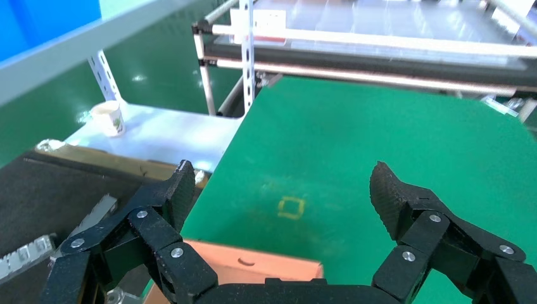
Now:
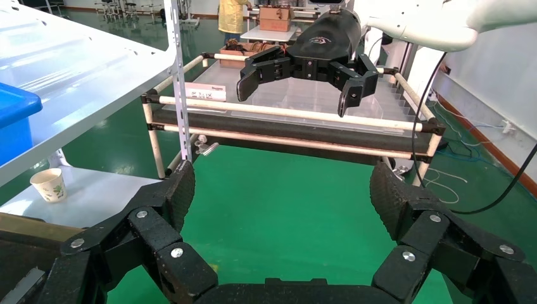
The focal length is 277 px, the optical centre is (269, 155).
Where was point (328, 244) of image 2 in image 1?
[431, 182]
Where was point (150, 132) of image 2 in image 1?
[202, 68]
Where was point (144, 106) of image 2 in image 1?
[196, 37]
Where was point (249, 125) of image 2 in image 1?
[312, 58]
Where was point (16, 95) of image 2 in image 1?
out of view
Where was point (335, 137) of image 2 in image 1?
[417, 70]
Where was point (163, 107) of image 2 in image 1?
[215, 40]
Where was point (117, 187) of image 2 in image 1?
[173, 124]
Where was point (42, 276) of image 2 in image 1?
[114, 203]
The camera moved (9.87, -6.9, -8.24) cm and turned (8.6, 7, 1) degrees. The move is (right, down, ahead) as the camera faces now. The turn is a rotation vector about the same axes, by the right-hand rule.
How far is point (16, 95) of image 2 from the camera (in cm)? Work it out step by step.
In image 1: out of view, so can't triangulate
Estimated depth ≈ 29.7 cm
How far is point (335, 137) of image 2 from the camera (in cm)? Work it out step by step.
In image 1: (417, 70)
Lens distortion: small
Without the rotation = (417, 70) rotated by (-8.6, -7, -1) degrees = (371, 115)
Shift in x = 371 − 335 = 36 px
Pixels from centre = 371 − 269 = 102 px
Depth = (focal length × move right − pixels from centre × move ahead) / shift = (277 × 9.87 − 102 × (-8.24)) / 36 = (2733.99 − (-840.48)) / 36 = 3574.47 / 36 = 99.3 cm
